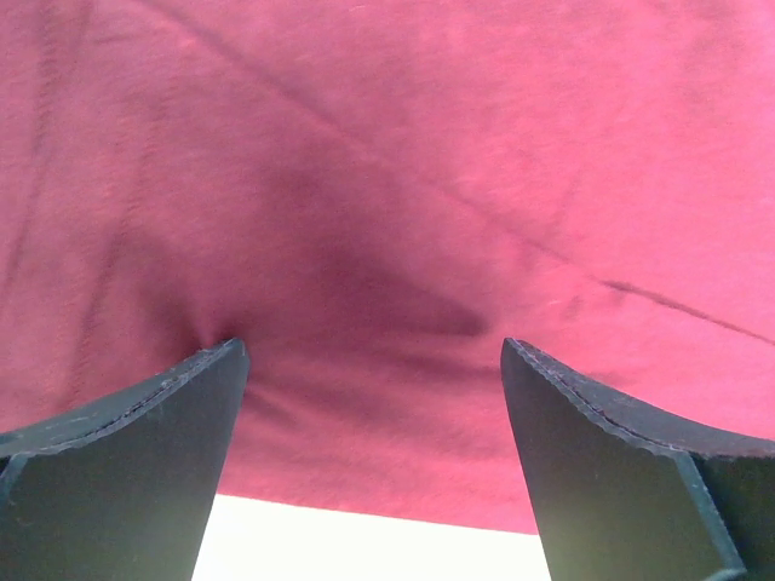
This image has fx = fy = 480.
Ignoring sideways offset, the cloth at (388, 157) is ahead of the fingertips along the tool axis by 1.5 in.
